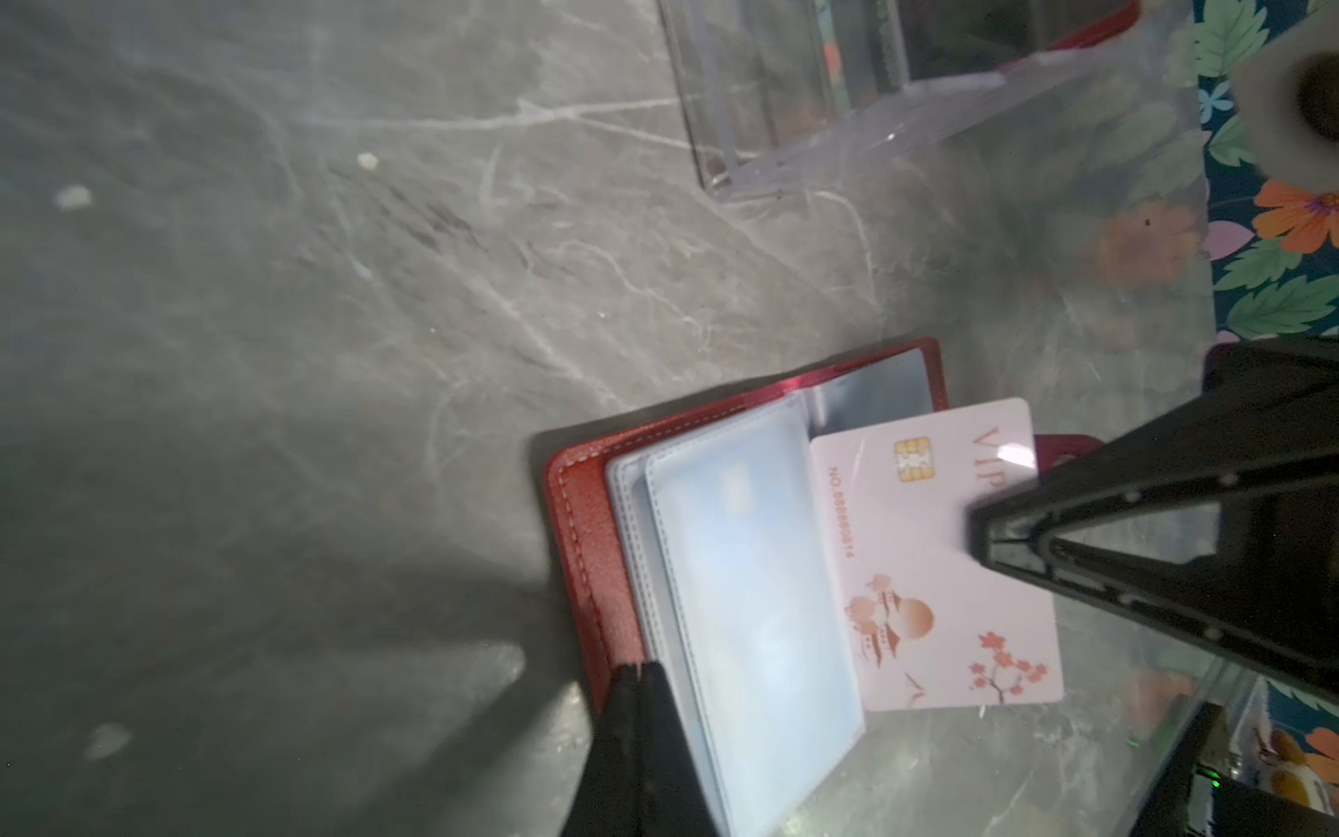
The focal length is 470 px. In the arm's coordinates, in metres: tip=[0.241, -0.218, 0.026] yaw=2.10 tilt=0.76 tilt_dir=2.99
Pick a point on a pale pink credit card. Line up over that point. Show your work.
Pale pink credit card: at (950, 629)
Going straight down, the gripper lands at: (603, 663)
Offset right in the image ≈ 0.097 m
Offset up in the image ≈ -0.002 m
Image right, in the arm's axes = (cos(yaw), sin(yaw)) = (cos(2.10), sin(2.10)) = (-0.505, 0.863)
Image up, in the arm's axes = (-sin(yaw), cos(yaw)) = (-0.863, -0.505)
Move = offset right × image right + offset up × image up = 0.097 × (-0.505, 0.863) + (-0.002) × (-0.863, -0.505) = (-0.047, 0.085) m
Target = tip + move = (0.241, -0.218) + (-0.047, 0.085) = (0.194, -0.133) m
Length of the move = √((-0.047)² + 0.085²) = 0.097 m
Already lined up (within 0.02 m)? 0.097 ≥ 0.02, so no
